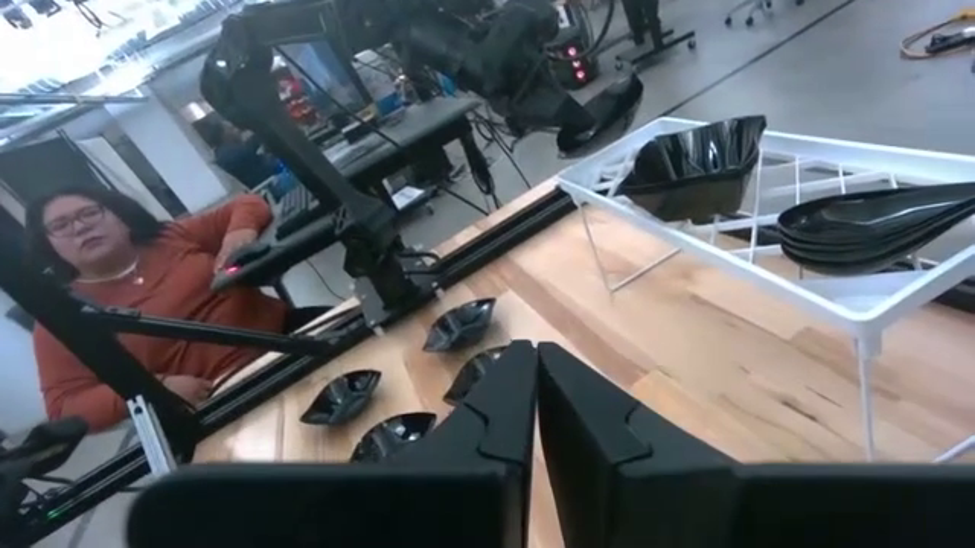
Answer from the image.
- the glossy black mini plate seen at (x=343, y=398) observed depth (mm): 592
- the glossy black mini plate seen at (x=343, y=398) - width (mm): 85
